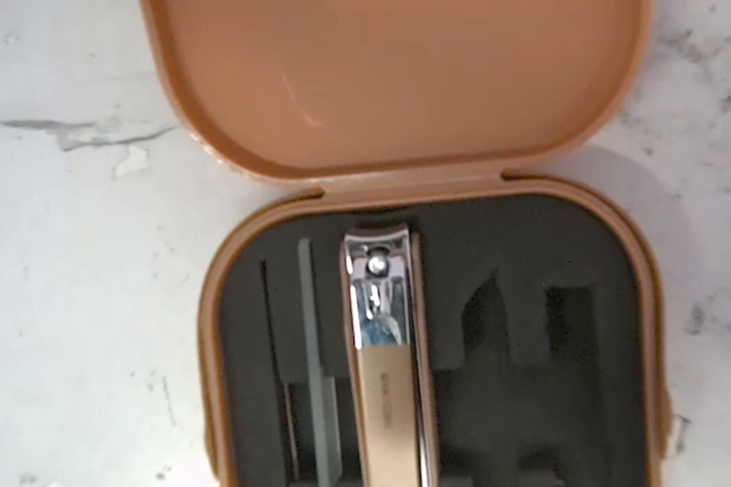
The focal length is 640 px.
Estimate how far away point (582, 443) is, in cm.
15.4
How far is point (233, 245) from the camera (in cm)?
15.1
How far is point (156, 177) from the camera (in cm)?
17.2
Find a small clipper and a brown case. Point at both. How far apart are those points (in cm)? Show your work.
Small clipper: at (393, 383), depth ≈ 15.0 cm
Brown case: at (291, 11), depth ≈ 14.1 cm
Gap in the image plane ≈ 8.0 cm
Depth gap = 15.0 − 14.1 = 0.9 cm
Distance = √(gap in the image plane² + depth gap²) = √(8.0² + 0.9²) = 8.1 cm
